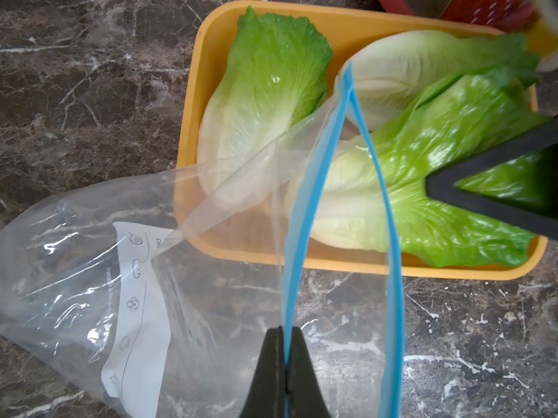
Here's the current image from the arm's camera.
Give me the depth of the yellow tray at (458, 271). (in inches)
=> approx. 8.1 inches
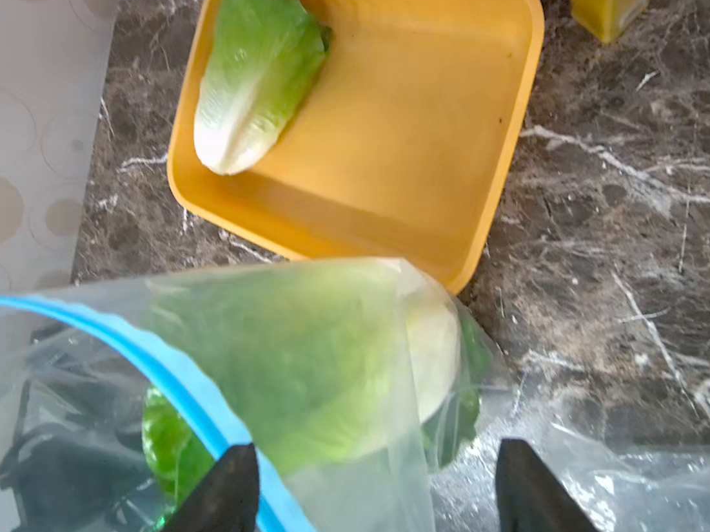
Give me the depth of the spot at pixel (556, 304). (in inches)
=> approx. 13.7 inches
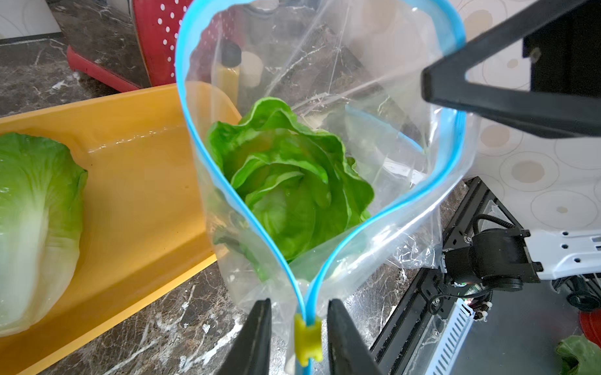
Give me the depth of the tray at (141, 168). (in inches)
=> approx. 13.0 inches
